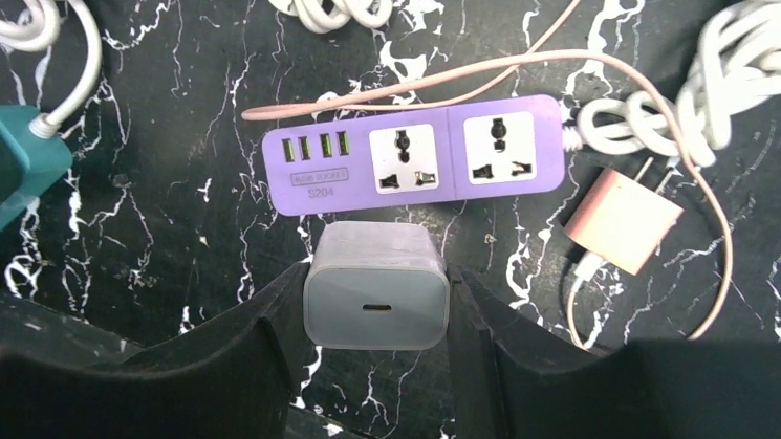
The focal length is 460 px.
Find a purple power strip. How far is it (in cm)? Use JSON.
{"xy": [414, 155], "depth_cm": 23.7}
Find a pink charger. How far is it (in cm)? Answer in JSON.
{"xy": [624, 219], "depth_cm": 23.4}
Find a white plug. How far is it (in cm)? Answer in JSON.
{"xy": [375, 307], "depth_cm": 13.2}
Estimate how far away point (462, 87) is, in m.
0.26
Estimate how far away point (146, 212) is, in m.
0.30
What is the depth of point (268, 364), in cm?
9.6
